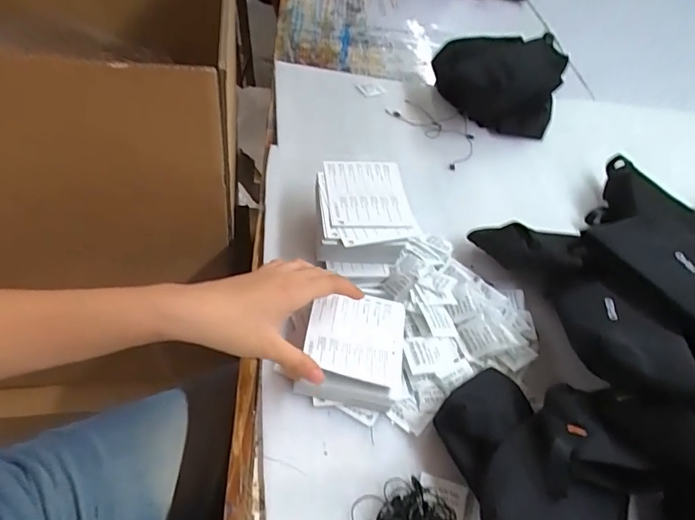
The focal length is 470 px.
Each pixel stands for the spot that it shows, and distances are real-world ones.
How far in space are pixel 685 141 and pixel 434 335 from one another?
2.632 ft

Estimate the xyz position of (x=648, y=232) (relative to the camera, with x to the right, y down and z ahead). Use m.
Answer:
(0.329, -0.030, 0.511)

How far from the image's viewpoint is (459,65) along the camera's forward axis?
0.802m

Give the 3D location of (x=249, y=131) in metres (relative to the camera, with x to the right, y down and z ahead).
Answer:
(-0.272, -0.356, 1.297)

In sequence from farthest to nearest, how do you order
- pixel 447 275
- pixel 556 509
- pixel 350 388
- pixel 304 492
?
pixel 447 275 > pixel 350 388 > pixel 304 492 > pixel 556 509

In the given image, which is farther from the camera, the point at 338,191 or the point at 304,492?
the point at 338,191

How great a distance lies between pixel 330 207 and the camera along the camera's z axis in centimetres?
52.4

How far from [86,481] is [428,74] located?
3.143 feet

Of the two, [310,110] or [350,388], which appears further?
[310,110]

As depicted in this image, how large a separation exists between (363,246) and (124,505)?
31.9cm

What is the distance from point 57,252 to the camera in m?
0.488

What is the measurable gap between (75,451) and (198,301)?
202 millimetres

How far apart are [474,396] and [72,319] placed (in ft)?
1.066

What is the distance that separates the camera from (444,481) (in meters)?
0.397

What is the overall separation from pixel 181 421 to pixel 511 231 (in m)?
0.411

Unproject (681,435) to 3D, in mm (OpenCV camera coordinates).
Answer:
(249, 131, 349)

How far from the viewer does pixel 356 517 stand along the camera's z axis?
369 millimetres

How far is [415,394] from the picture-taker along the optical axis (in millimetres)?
444

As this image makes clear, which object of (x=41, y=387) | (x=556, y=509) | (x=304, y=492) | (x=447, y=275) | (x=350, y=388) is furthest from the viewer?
(x=41, y=387)

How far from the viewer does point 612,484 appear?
360mm

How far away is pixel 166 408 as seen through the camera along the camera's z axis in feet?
1.550

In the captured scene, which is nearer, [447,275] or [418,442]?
[418,442]

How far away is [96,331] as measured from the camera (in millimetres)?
327
